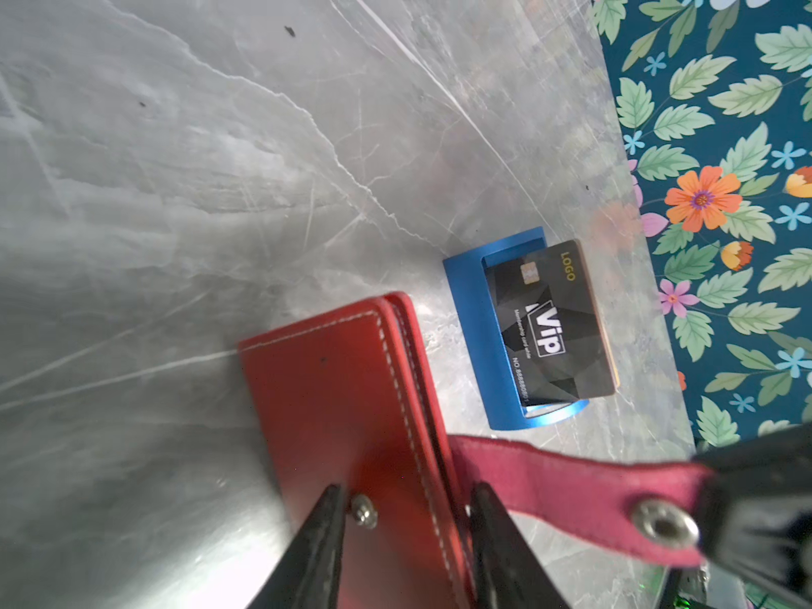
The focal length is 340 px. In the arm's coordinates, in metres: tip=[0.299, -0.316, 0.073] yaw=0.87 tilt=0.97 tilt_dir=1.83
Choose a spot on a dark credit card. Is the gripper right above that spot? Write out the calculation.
Dark credit card: at (554, 326)
Where the gripper would land: (409, 503)
Offset right in the picture ≈ 0.123 m
Offset up in the picture ≈ 0.067 m
Picture right, in the arm's axes = (cos(yaw), sin(yaw)) = (cos(0.87), sin(0.87)) = (0.645, 0.764)
Picture up, in the arm's axes = (-sin(yaw), cos(yaw)) = (-0.764, 0.645)
Move = offset right · picture right + offset up · picture up = 0.123 · (0.645, 0.764) + 0.067 · (-0.764, 0.645) = (0.028, 0.137) m
New position = tip + move = (0.299, -0.316) + (0.028, 0.137) = (0.327, -0.179) m
Length of the move = √(0.028² + 0.137²) = 0.140 m
Lined up (within 0.02 m)? 0.140 ≥ 0.02, so no
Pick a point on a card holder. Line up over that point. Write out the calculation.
Card holder: at (343, 401)
Where the gripper would land: (409, 503)
Offset right in the picture ≈ -0.016 m
Offset up in the picture ≈ 0.026 m
Picture right, in the arm's axes = (cos(yaw), sin(yaw)) = (cos(0.87), sin(0.87)) = (0.645, 0.764)
Picture up, in the arm's axes = (-sin(yaw), cos(yaw)) = (-0.764, 0.645)
Move = offset right · picture right + offset up · picture up = -0.016 · (0.645, 0.764) + 0.026 · (-0.764, 0.645) = (-0.030, 0.005) m
New position = tip + move = (0.299, -0.316) + (-0.030, 0.005) = (0.269, -0.311) m
Length of the move = √((-0.030)² + 0.005²) = 0.030 m
Already lined up (within 0.02 m)? 0.030 ≥ 0.02, so no
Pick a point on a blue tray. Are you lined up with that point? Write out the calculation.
Blue tray: at (469, 338)
Where the gripper would land: (409, 503)
Offset right in the picture ≈ 0.095 m
Offset up in the picture ≈ 0.063 m
Picture right, in the arm's axes = (cos(yaw), sin(yaw)) = (cos(0.87), sin(0.87)) = (0.645, 0.764)
Picture up, in the arm's axes = (-sin(yaw), cos(yaw)) = (-0.764, 0.645)
Move = offset right · picture right + offset up · picture up = 0.095 · (0.645, 0.764) + 0.063 · (-0.764, 0.645) = (0.013, 0.113) m
New position = tip + move = (0.299, -0.316) + (0.013, 0.113) = (0.312, -0.203) m
Length of the move = √(0.013² + 0.113²) = 0.114 m
Lined up (within 0.02 m)? 0.114 ≥ 0.02, so no
